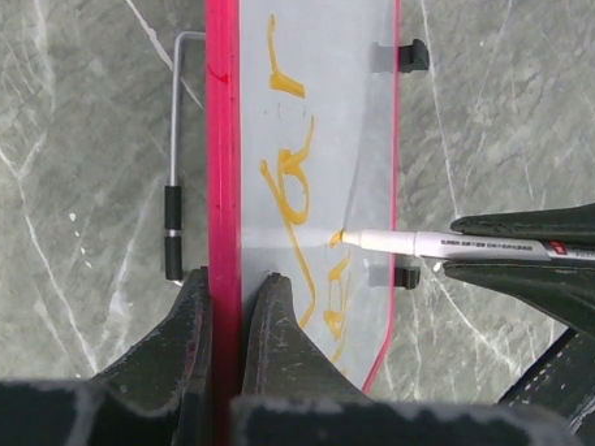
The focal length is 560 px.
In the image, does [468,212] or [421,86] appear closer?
[421,86]

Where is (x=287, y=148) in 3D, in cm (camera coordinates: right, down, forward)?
(-0.3, -2.0, 15.4)

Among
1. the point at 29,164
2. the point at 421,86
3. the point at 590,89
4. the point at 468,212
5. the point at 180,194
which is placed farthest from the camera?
the point at 590,89

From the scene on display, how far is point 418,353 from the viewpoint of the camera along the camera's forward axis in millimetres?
433

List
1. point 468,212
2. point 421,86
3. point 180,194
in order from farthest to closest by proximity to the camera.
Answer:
1. point 468,212
2. point 421,86
3. point 180,194

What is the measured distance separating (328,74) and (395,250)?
2.84 inches

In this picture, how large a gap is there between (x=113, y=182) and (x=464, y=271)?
21.1 cm

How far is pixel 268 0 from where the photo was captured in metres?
0.14

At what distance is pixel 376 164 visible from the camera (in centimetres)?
28.1

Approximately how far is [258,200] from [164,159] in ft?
0.72

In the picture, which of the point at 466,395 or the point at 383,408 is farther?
the point at 466,395

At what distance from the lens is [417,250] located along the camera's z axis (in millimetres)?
213

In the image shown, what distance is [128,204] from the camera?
1.084ft

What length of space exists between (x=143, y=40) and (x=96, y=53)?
29 mm

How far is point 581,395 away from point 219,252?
0.49 metres

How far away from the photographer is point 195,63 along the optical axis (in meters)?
0.34

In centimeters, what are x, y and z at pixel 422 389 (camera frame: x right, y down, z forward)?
(9.5, 12.8, 43.8)

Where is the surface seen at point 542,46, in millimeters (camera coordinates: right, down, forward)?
(194, -141, 456)

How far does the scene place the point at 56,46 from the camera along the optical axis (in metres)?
0.31

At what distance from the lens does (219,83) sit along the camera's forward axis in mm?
117

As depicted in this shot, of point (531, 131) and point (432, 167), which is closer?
point (432, 167)

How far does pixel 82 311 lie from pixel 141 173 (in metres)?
0.09

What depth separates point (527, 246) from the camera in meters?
0.20
